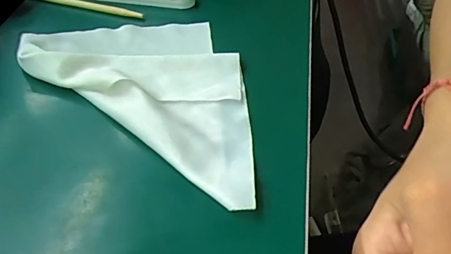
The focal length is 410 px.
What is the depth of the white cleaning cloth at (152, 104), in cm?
25.3
